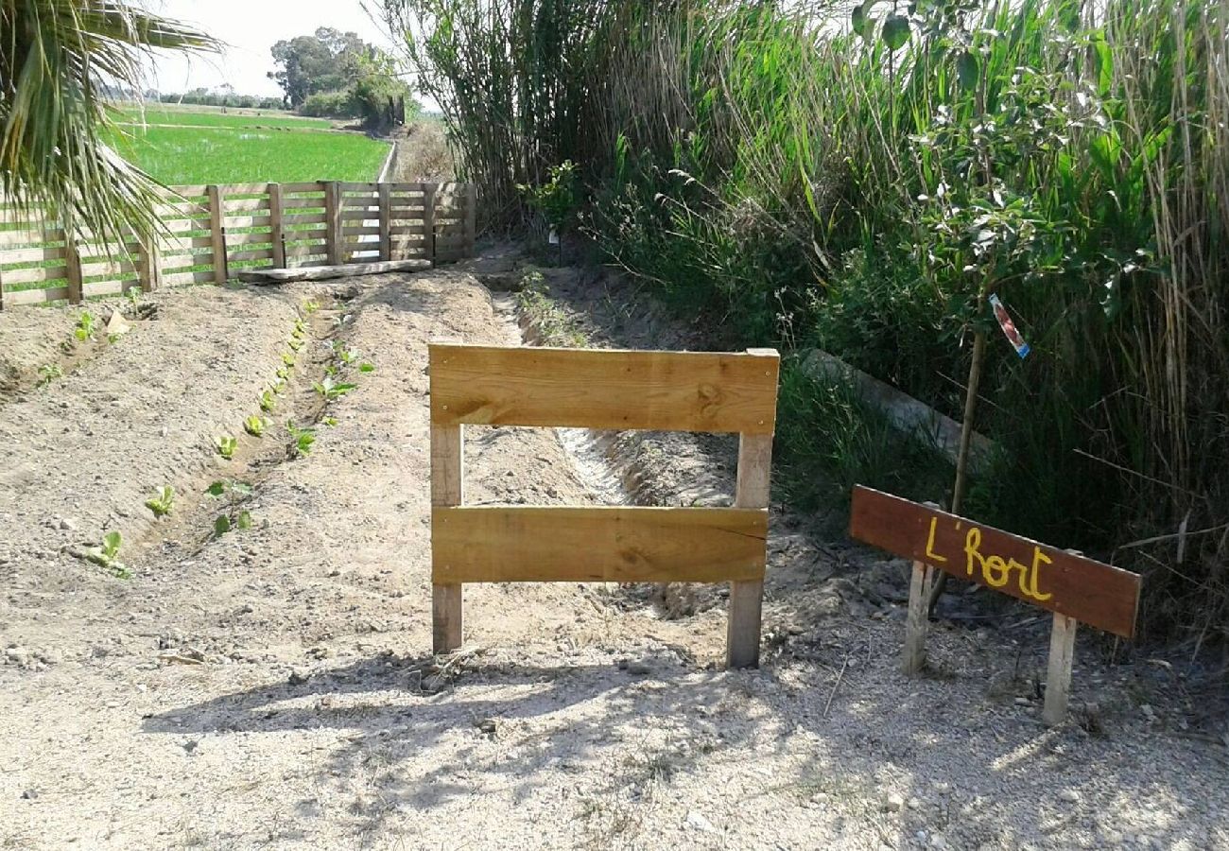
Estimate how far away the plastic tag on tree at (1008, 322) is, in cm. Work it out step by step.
Endpoints: (989, 296), (1026, 356)
Real span ≈ 24.6 cm
Span in pixels = √((1026 − 989)² + (356 − 296)²) = 70 px
Focal length ≈ 1090 px
Distance = focal length × real span / span in pixels = 1090 × 24.6 / 70 = 383.1 cm
